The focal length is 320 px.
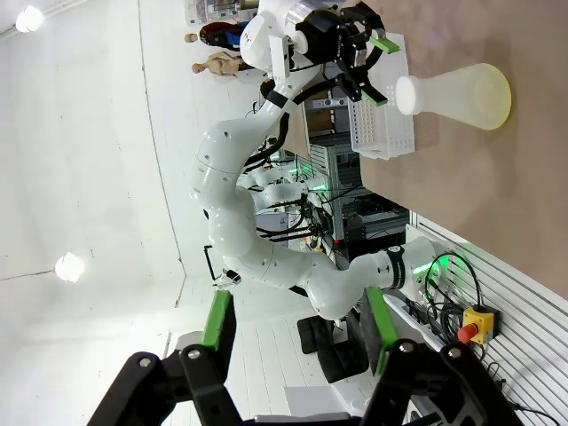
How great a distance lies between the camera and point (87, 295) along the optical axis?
423.1cm

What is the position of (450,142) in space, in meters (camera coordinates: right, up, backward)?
(0.307, 0.141, -0.539)

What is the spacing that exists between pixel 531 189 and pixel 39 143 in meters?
5.48

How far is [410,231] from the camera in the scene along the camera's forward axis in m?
0.98

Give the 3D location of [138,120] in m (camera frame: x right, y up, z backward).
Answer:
(-2.135, 1.403, -4.154)

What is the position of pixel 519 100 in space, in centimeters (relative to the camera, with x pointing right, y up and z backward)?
(33.1, 16.6, -34.9)

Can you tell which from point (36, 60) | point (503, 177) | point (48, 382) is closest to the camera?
point (503, 177)

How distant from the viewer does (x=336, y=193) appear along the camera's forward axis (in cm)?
187.9

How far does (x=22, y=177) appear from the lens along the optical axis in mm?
3808

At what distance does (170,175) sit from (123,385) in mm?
4714

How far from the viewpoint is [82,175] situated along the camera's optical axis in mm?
4102

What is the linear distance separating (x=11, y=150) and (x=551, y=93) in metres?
5.83

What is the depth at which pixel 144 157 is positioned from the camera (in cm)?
430.0

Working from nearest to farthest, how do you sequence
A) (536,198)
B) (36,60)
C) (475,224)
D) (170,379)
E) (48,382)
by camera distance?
1. (170,379)
2. (536,198)
3. (475,224)
4. (48,382)
5. (36,60)

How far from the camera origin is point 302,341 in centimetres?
297.4

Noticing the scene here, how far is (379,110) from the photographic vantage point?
0.79 m

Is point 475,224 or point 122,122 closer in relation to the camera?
point 475,224

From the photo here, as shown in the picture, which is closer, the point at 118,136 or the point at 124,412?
the point at 124,412

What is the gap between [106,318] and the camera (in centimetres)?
373.6

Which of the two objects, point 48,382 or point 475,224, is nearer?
point 475,224

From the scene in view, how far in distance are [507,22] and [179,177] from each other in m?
4.59

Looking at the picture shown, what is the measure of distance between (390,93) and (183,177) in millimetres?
4260

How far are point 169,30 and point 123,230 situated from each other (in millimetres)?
3065
